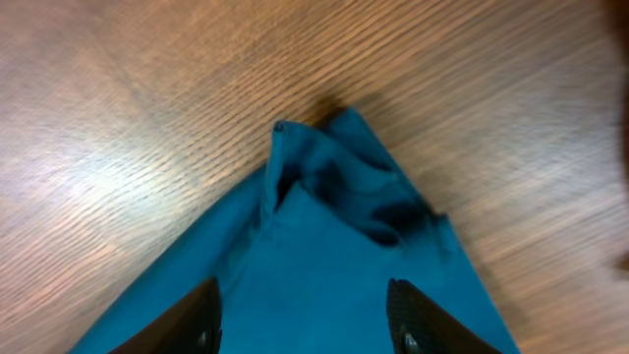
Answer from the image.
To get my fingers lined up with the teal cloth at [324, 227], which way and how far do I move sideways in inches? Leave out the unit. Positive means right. 0.3
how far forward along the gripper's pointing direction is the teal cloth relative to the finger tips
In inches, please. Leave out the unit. 3.0
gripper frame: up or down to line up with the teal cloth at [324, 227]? down
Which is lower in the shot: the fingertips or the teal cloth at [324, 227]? the fingertips
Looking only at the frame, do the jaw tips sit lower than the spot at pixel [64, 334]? no
